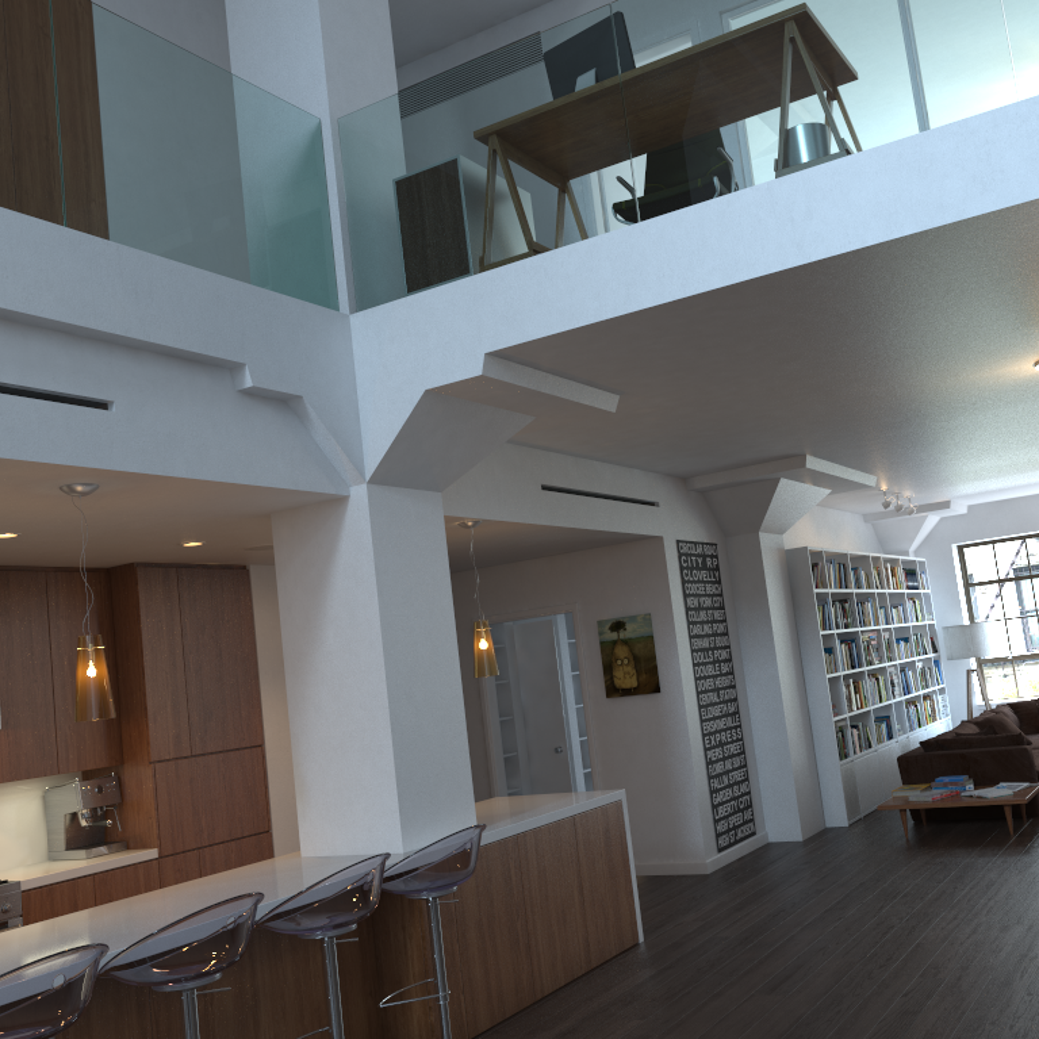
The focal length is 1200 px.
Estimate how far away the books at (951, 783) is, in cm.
969.0
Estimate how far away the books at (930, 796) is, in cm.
936.7
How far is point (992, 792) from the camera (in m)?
9.143
